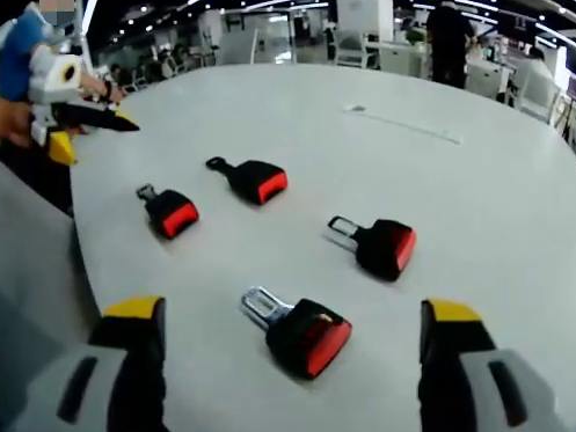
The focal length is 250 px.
Pixel <486, 232> — depth? Reply in plain English.
Answer: From the lens, pixel <486, 232> is about 8.6 inches away.
what is the distance from camera to pixel <286, 65> minus the distance to pixel <73, 202>
Reply in plain English.
Answer: The distance from the camera to pixel <286, 65> minus the distance to pixel <73, 202> comes out to 31.2 inches.
hey which is further back, pixel <434, 71> or pixel <101, 212>
Reply in plain English.
Answer: Between pixel <101, 212> and pixel <434, 71>, the one that lies farther from the camera is pixel <434, 71>.
How far away does pixel <384, 173> sit from the point where this was shot? Reply in plain English.
Answer: The camera sees pixel <384, 173> at a depth of 12.6 inches.
depth from camera for pixel <299, 79>
Reply in plain English.
Answer: The camera's distance to pixel <299, 79> comes out to 32.6 inches.
